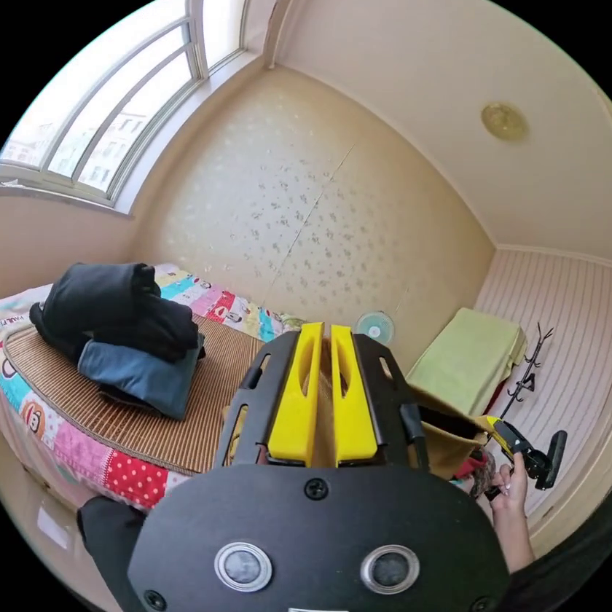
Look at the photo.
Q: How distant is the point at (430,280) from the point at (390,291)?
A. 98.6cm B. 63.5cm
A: B
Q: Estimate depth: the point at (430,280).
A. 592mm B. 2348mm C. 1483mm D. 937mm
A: B
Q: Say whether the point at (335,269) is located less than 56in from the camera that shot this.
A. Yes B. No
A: B
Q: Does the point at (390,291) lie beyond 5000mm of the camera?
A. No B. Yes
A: A
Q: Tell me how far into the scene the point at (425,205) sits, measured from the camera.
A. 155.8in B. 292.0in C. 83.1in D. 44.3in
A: C
